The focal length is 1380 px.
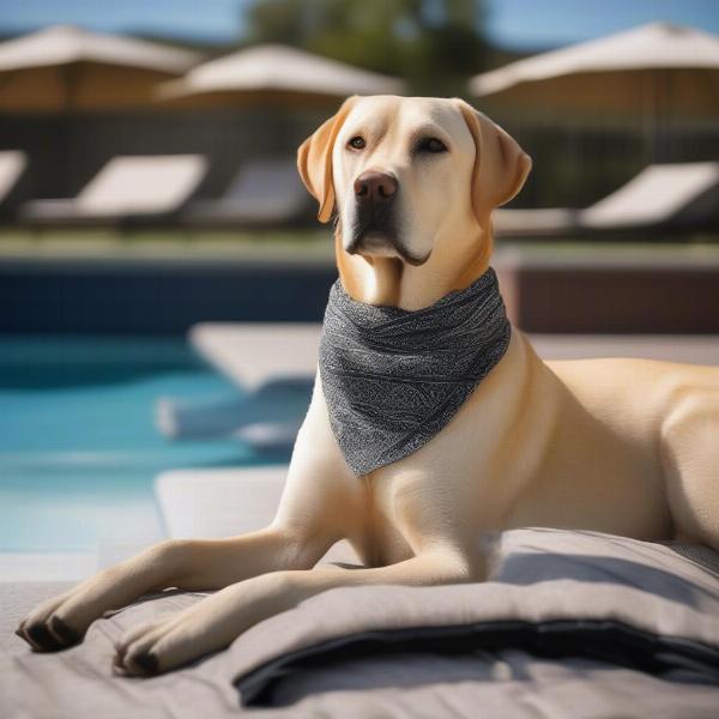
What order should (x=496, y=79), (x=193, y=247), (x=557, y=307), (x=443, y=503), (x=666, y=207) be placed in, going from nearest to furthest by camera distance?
1. (x=443, y=503)
2. (x=557, y=307)
3. (x=666, y=207)
4. (x=496, y=79)
5. (x=193, y=247)

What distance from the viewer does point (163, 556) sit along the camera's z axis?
7.76 feet

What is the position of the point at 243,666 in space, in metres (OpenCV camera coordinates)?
(-0.16, 0.42, 1.88)

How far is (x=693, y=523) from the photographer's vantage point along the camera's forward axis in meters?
2.57

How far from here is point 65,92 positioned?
17297mm

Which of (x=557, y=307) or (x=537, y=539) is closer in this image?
(x=537, y=539)

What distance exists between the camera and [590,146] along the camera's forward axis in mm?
21375

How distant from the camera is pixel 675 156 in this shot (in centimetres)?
2059

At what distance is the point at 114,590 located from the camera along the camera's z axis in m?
2.28

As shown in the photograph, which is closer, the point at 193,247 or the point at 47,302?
the point at 47,302

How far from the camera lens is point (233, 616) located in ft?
6.70

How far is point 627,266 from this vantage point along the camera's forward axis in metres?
8.52

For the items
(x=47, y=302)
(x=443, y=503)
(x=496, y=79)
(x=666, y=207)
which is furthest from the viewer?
(x=496, y=79)

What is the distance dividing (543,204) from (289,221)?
763 centimetres

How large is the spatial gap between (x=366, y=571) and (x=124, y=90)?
617 inches

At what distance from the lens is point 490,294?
251 centimetres

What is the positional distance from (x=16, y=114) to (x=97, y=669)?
2046 centimetres

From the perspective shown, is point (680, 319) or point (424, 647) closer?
point (424, 647)

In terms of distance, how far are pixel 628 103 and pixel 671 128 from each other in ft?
15.6

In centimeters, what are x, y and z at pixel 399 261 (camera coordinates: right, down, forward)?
(7, -17, 247)

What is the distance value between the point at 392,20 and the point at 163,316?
17.3 metres

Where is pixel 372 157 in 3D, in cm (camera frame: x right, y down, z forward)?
(2, -35, 239)

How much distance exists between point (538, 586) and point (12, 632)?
0.91 metres
